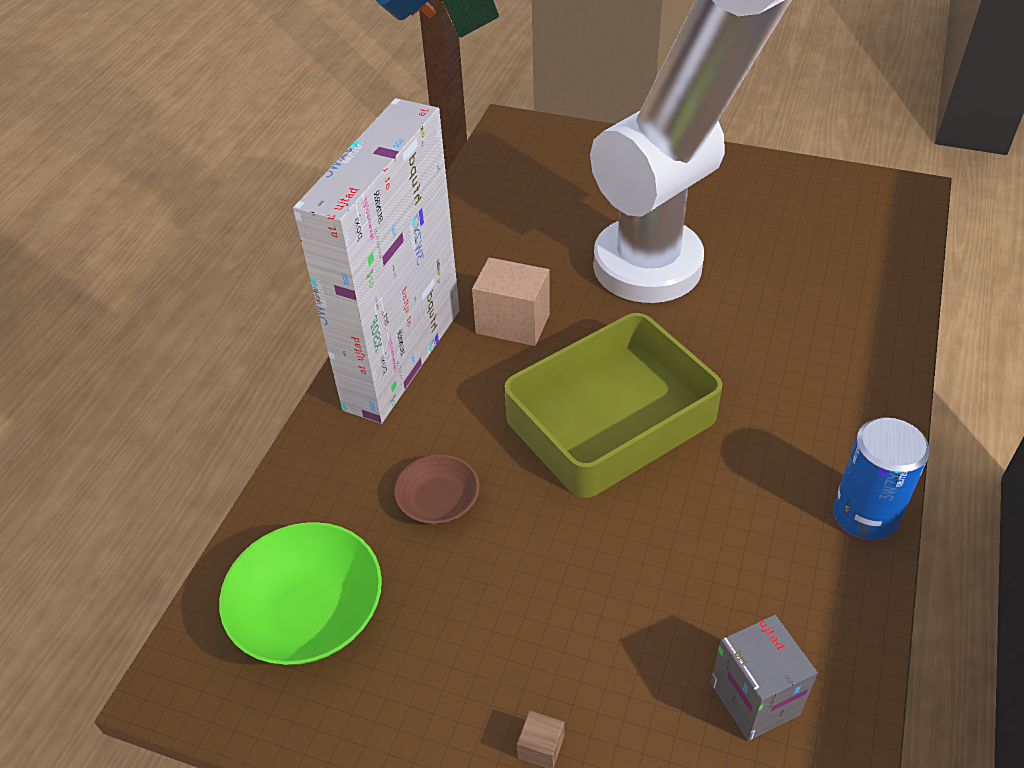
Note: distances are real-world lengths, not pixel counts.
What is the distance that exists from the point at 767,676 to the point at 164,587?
3.951 feet

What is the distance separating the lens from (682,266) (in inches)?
49.36

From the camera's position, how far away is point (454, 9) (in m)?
1.31

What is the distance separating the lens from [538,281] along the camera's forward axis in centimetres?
118.4

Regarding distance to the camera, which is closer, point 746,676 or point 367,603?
point 746,676

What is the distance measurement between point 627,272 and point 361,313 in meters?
0.38

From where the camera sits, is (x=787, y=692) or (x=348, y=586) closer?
(x=787, y=692)

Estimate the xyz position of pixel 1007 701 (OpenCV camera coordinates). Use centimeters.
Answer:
(73.0, 46.8, 147.4)

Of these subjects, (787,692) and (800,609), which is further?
(800,609)

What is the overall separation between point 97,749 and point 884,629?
3.904ft

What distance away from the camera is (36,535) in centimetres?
180.0

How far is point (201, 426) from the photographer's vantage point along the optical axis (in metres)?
1.96

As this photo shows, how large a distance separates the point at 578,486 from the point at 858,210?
24.48 inches

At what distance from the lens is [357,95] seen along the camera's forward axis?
2.75 metres

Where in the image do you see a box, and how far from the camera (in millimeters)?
(511, 301), 1174 millimeters

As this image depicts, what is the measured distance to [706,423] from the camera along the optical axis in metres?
1.11

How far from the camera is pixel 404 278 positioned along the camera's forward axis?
108.7 centimetres

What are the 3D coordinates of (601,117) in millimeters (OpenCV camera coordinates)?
(196, -585, 2197)
